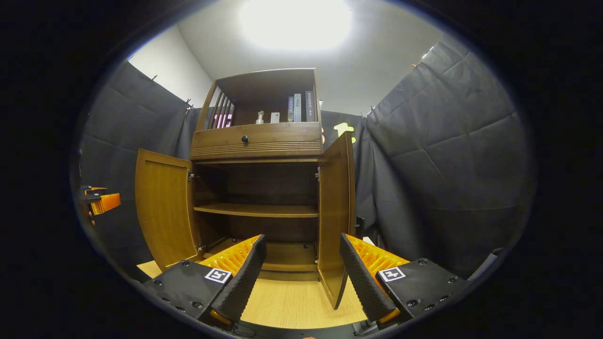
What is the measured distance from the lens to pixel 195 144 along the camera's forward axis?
1.743ft

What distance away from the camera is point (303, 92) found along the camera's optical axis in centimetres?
80.4

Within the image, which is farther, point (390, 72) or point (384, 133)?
point (390, 72)

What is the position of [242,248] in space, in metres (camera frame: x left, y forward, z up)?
(0.052, 0.111, -0.075)

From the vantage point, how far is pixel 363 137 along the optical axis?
1.41m

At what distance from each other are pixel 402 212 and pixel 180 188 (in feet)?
4.12

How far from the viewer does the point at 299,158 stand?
0.53 m

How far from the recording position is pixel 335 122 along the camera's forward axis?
1462 millimetres

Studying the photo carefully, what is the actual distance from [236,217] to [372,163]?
3.989 ft

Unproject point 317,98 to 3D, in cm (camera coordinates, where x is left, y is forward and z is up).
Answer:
(-7.1, 61.1, 38.8)

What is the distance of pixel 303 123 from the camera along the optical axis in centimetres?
56.0

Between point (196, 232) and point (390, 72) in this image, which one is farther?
point (390, 72)

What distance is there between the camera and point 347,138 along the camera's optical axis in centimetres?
26.0

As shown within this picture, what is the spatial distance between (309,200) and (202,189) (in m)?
0.58

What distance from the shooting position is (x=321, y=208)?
1.577 feet

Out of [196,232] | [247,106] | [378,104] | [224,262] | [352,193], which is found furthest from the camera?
[378,104]

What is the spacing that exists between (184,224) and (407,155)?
1.27 metres

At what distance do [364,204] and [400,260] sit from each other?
1248 mm

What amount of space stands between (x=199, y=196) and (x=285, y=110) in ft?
2.46

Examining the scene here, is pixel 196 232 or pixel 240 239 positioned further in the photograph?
pixel 240 239

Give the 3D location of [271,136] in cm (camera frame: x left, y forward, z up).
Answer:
(11.5, 54.3, 15.5)

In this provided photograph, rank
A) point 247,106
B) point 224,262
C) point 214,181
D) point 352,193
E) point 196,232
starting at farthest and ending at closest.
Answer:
1. point 247,106
2. point 214,181
3. point 196,232
4. point 352,193
5. point 224,262

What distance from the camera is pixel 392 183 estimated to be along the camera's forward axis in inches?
39.02
